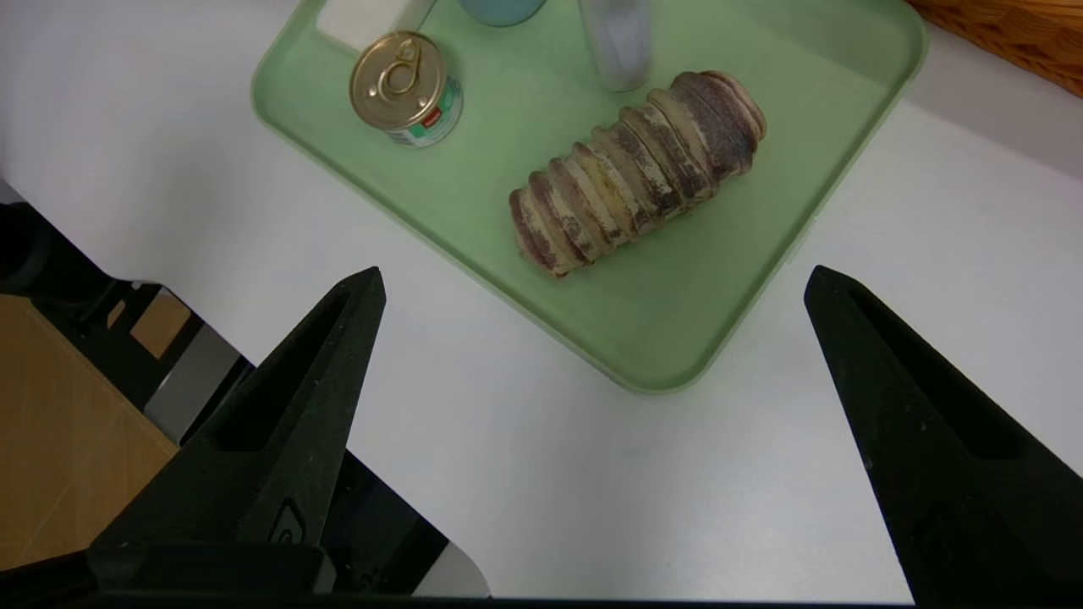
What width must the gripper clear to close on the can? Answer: 7.3 cm
